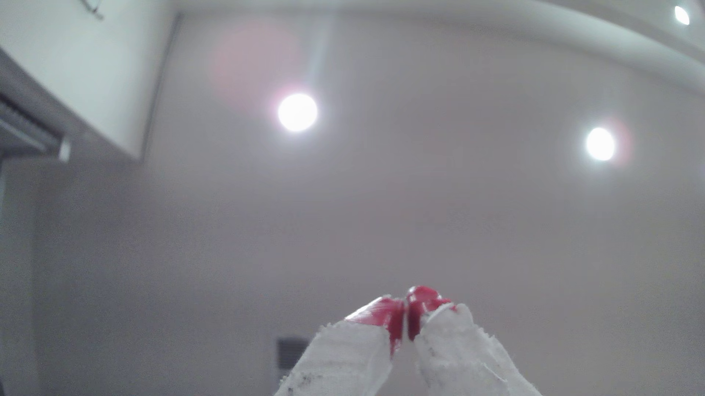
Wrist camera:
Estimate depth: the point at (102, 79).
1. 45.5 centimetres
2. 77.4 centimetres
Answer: 1
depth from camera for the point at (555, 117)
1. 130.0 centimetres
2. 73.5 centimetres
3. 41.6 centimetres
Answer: 2
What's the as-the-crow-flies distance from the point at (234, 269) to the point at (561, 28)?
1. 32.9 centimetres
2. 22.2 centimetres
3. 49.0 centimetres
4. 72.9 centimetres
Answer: 4
